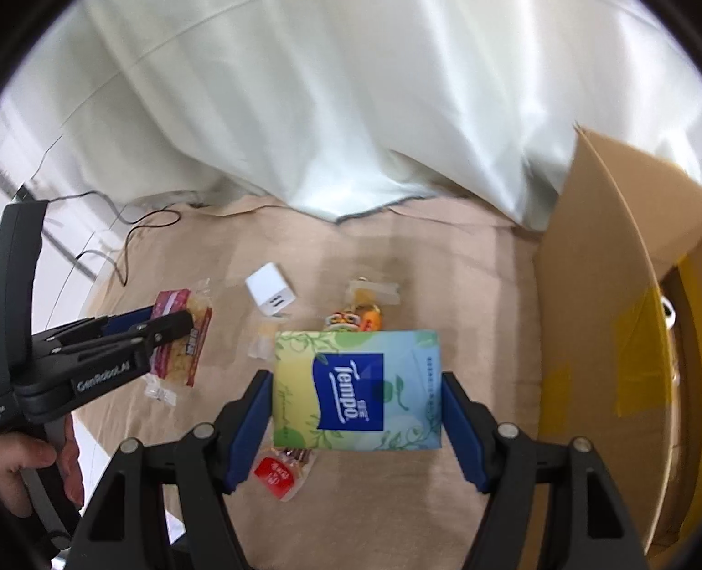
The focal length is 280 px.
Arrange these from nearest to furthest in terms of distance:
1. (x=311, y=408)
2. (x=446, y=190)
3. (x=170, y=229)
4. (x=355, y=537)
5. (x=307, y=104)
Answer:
(x=311, y=408) → (x=355, y=537) → (x=307, y=104) → (x=446, y=190) → (x=170, y=229)

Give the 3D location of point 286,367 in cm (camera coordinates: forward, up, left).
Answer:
(11.0, -3.4, 2.7)

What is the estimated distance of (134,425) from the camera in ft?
0.818

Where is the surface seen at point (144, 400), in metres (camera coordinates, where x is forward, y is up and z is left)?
(0.267, -0.145, 0.271)

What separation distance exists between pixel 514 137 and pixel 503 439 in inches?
10.20

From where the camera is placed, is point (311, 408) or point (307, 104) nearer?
point (311, 408)

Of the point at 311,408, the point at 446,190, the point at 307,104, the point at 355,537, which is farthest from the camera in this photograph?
the point at 446,190

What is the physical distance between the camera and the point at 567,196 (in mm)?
165

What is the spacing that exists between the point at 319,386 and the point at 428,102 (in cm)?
22.2

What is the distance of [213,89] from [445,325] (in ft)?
1.172

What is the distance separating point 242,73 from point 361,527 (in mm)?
453

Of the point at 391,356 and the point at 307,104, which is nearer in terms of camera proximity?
the point at 391,356

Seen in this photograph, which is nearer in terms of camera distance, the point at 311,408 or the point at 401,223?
the point at 311,408

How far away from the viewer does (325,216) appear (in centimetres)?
35.0

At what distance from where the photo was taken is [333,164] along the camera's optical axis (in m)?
0.344

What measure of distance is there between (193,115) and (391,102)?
0.760 ft

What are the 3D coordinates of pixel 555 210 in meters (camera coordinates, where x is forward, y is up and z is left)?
(0.194, 0.070, -0.182)

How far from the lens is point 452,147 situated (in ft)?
0.715

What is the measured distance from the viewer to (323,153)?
0.331 meters

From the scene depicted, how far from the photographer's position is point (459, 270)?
27.0cm

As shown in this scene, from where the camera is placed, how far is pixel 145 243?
18.17 inches

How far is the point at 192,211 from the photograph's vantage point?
459 millimetres

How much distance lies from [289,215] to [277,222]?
0.019 m
